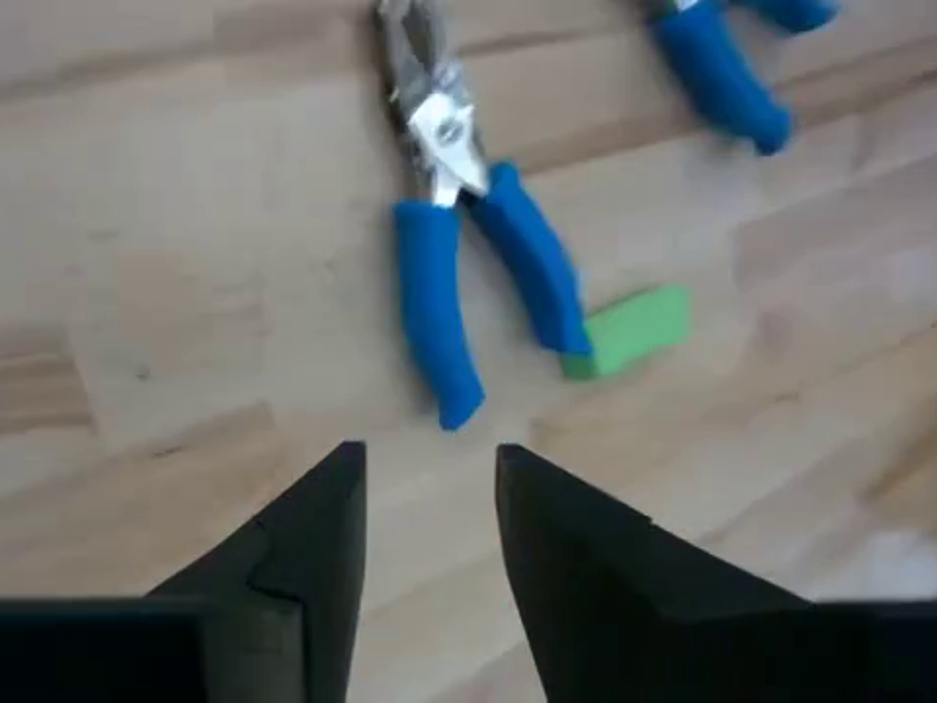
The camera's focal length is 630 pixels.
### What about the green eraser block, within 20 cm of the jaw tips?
yes

